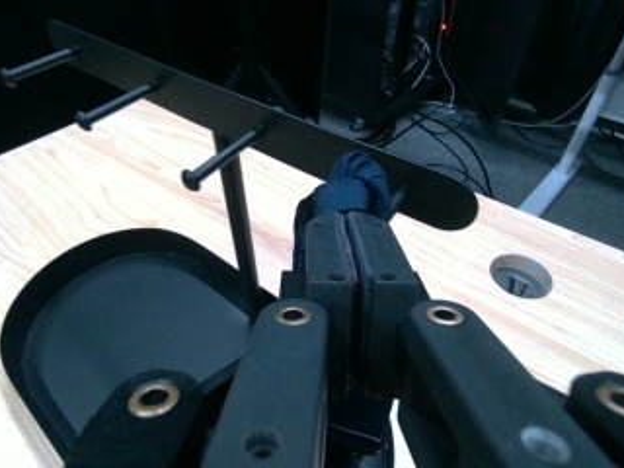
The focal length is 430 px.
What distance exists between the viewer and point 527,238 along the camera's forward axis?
388 mm

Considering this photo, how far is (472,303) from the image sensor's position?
0.335 m

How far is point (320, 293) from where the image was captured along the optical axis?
0.261 ft

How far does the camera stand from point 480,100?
5.131 feet

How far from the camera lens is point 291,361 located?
0.061 m

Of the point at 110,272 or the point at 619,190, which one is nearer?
the point at 110,272

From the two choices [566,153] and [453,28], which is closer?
[566,153]

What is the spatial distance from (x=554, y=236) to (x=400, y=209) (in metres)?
0.300

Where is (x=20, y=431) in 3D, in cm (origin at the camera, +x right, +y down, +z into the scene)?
(-18.6, 12.6, 26.7)

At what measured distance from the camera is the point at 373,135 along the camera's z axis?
165.8 centimetres

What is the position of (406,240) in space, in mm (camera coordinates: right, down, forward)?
(86, 6, 388)

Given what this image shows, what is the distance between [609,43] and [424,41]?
632 millimetres

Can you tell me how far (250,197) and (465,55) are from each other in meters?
1.561

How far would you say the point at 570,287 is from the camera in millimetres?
346

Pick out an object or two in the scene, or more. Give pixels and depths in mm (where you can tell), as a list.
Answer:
- dark blue knotted cord (355, 186)
- bar (443, 201): 145 mm

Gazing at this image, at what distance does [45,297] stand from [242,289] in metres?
0.169

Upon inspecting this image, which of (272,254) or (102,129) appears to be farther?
(102,129)

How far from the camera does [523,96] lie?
179.5 cm
